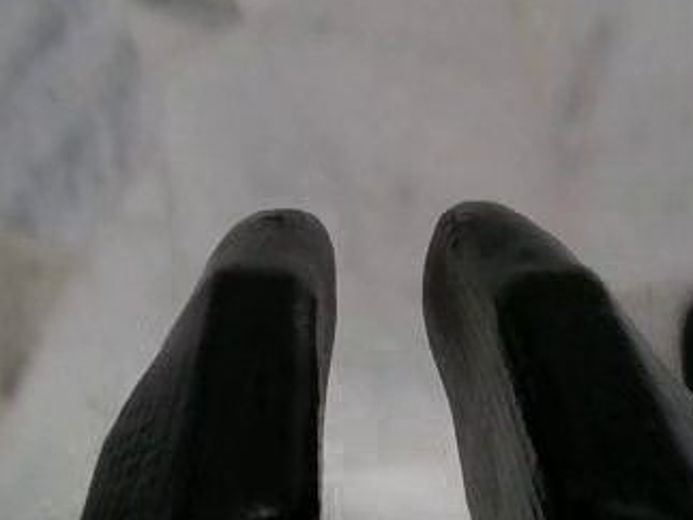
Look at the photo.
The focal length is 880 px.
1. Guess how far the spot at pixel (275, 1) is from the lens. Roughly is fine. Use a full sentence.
From where the picture was taken, the spot at pixel (275, 1) is about 74 centimeters away.
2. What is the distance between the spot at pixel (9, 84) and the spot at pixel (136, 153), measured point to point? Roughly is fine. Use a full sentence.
The spot at pixel (136, 153) lies at a distance from the spot at pixel (9, 84) of about 16 centimeters.
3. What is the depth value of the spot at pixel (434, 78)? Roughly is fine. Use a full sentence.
The depth of the spot at pixel (434, 78) is 70 centimeters.
